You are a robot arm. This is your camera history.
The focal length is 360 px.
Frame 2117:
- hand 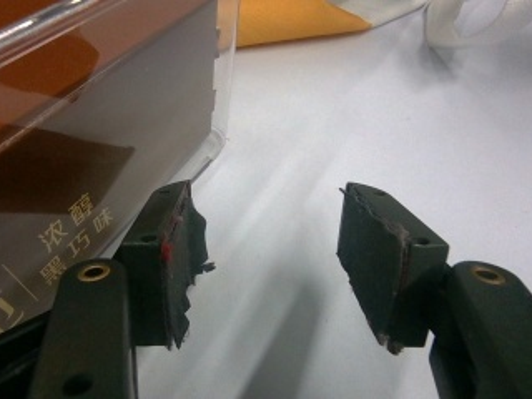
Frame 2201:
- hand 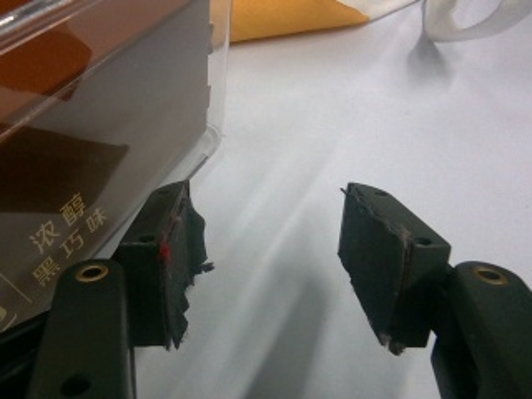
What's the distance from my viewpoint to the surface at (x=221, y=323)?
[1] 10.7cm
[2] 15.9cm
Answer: [1]
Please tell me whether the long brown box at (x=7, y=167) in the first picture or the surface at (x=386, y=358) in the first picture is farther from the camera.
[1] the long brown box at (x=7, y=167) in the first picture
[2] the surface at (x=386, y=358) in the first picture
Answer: [2]
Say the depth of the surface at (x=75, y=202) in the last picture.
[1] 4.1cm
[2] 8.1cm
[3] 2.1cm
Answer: [2]
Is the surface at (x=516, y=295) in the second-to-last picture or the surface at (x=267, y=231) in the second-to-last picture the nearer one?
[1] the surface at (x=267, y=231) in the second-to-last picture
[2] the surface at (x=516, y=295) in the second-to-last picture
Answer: [2]
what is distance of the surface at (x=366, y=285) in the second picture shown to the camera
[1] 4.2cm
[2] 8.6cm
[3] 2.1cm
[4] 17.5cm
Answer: [2]
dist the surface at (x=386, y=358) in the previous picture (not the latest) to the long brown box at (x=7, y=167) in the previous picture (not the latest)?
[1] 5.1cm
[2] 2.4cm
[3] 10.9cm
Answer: [3]
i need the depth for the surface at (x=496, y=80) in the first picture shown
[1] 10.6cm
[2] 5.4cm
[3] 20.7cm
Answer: [3]
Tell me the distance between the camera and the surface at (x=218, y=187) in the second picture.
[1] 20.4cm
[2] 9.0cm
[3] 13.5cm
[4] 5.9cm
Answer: [3]
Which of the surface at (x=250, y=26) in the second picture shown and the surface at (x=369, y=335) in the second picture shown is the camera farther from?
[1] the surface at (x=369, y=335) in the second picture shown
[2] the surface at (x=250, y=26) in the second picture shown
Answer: [2]
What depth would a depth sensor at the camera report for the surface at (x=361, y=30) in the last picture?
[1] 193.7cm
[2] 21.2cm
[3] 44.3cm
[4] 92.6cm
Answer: [2]
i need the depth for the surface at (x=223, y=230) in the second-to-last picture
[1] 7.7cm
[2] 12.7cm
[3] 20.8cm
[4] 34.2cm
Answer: [2]
